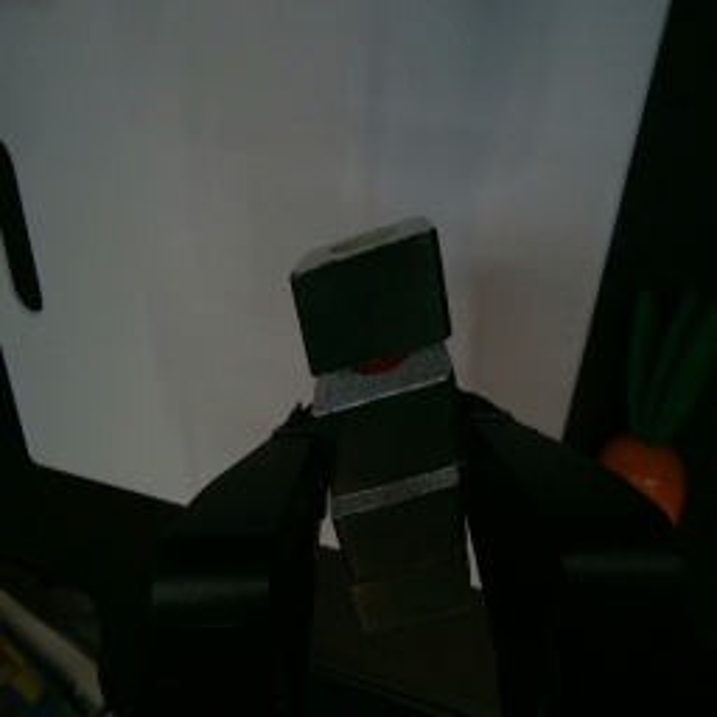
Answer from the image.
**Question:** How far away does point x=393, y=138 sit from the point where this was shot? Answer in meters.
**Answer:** Approx. 0.209 m

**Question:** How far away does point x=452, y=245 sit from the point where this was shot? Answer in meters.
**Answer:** Approx. 0.219 m

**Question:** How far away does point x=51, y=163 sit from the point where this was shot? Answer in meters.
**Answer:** Approx. 0.258 m

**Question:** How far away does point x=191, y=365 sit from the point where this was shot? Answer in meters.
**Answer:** Approx. 0.282 m

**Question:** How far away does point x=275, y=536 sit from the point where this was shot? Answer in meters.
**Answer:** Approx. 0.074 m

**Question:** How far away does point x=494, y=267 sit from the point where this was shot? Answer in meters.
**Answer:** Approx. 0.217 m

